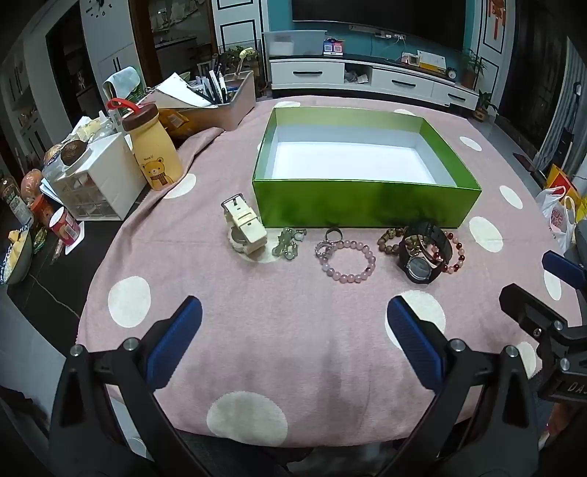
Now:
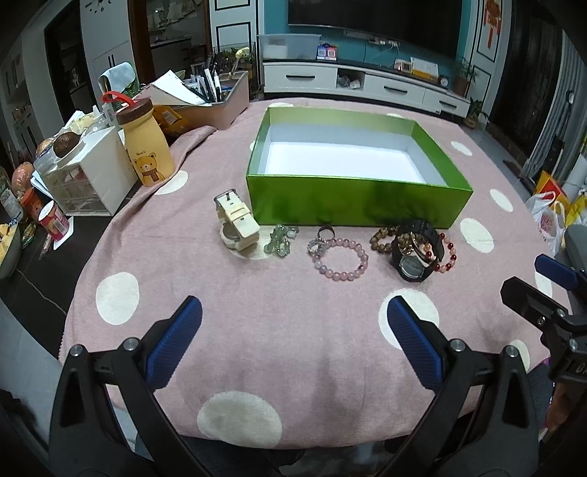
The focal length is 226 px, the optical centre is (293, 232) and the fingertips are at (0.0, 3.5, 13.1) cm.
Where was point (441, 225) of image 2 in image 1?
[449, 225]
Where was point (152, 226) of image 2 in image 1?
[161, 230]
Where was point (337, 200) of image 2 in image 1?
[344, 202]
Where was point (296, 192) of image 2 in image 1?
[303, 196]
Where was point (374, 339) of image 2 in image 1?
[380, 341]
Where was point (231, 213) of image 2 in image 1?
[238, 218]
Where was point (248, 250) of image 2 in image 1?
[256, 253]
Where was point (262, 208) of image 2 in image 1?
[269, 211]
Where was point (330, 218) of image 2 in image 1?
[337, 220]
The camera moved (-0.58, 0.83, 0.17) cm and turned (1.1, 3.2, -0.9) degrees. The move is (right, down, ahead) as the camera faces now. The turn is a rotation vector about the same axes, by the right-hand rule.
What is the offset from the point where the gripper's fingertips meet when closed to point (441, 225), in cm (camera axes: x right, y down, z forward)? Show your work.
Match in image 1: (449, 225)
Lens distortion: too large to triangulate
Depth ≈ 26.8 cm
Right of the camera ≈ 20.7 cm
Down from the camera ≈ -1.0 cm
From the fingertips = (right, down, depth) − fingertips = (20.7, -1.0, 26.8) − (0.0, 3.5, 13.1) = (20.7, -4.5, 13.7) cm
Between the fingers? no
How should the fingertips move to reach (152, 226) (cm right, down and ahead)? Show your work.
Match in image 1: (161, 230)
Lens distortion: too large to triangulate
Depth ≈ 27.0 cm
Right of the camera ≈ -19.6 cm
Down from the camera ≈ -0.9 cm
From the fingertips = (right, down, depth) − fingertips = (-19.6, -0.9, 27.0) − (0.0, 3.5, 13.1) = (-19.6, -4.4, 13.9) cm
Between the fingers? no
